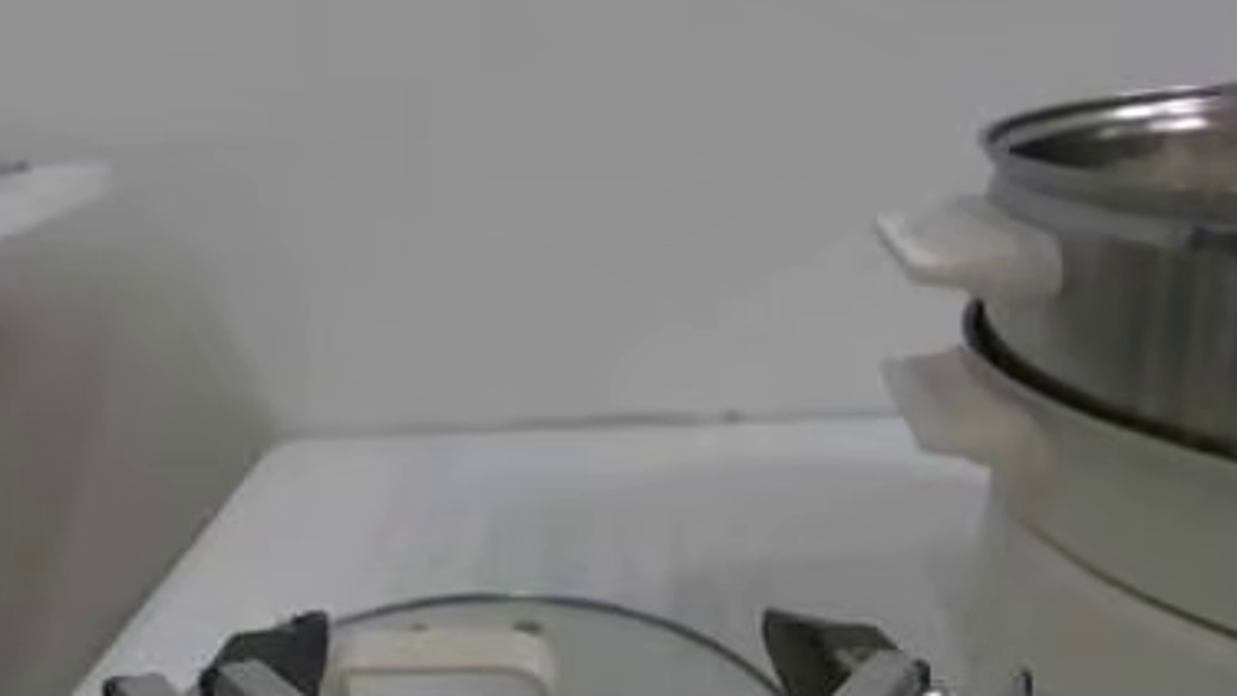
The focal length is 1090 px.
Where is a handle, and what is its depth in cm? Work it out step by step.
Location: (961, 245)
Edge pixels: (888, 247), (1060, 247)
Apparent span = 1060 - 888 = 172 px
Real span ≈ 5.2 cm
Depth = focal length × real span / apparent span = 1090 × 5.2 / 172 = 33.0 cm
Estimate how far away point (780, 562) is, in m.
0.550
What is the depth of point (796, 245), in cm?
68.9
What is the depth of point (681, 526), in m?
0.597
